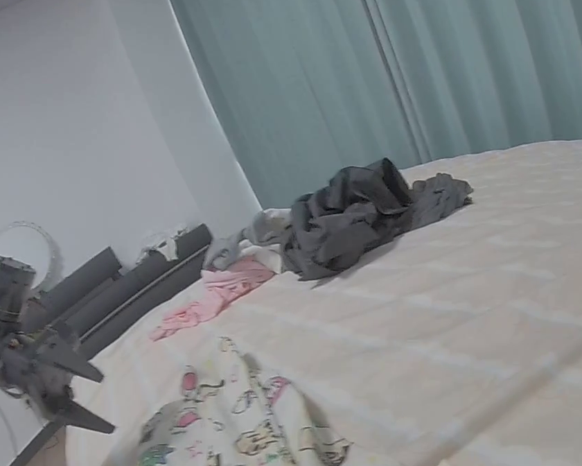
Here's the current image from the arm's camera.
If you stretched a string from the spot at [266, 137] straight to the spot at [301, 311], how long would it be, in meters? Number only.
2.21
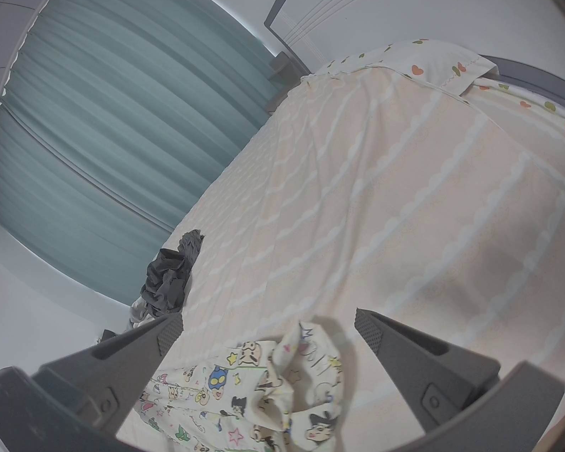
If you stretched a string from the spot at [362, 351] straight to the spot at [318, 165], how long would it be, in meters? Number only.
0.33
